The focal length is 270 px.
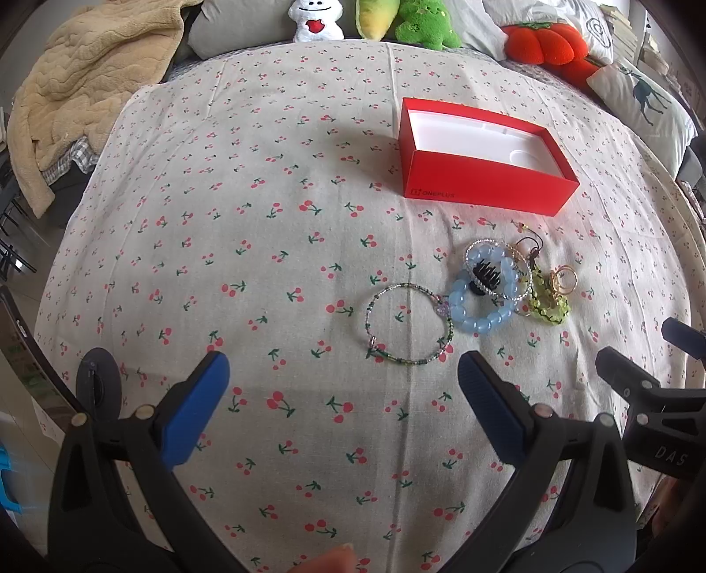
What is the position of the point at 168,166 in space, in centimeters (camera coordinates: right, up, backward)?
(-22.2, 14.2, -27.6)

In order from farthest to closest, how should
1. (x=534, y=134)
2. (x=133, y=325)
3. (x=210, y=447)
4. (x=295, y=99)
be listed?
1. (x=295, y=99)
2. (x=534, y=134)
3. (x=133, y=325)
4. (x=210, y=447)

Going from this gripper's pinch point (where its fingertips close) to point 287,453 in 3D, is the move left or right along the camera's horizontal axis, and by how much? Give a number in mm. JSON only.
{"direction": "left", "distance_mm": 32}

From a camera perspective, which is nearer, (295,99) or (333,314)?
(333,314)

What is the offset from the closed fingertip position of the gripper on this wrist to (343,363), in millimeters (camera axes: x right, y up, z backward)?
(2, -19, -33)

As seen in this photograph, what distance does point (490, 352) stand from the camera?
6.42 inches

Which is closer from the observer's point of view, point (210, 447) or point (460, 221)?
point (210, 447)

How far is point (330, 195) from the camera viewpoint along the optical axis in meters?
0.227

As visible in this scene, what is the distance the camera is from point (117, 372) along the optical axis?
0.169 meters

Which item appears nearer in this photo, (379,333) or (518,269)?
(379,333)

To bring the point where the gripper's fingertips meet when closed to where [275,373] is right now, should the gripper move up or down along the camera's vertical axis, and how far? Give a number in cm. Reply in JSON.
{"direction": "down", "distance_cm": 2.6}

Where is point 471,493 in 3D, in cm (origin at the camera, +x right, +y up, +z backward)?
(8.0, -13.4, -11.3)

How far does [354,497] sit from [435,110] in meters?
0.333

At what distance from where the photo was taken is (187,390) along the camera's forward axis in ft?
0.241

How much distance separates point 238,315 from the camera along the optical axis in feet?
0.595

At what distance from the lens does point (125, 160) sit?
0.345m

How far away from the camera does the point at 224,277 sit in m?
0.195

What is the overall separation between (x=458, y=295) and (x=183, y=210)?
0.852ft

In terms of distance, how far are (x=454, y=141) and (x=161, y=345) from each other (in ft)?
1.026

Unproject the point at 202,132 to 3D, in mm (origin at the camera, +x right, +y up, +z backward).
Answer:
(-196, 205, -308)

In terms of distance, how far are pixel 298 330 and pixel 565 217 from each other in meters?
0.300

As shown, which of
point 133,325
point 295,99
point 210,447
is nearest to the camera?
point 210,447

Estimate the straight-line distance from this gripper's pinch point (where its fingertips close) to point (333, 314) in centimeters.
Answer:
5.2

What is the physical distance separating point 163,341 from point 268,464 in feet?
0.396

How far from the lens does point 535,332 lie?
165 millimetres

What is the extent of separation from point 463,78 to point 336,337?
440 mm

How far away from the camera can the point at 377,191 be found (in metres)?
0.234
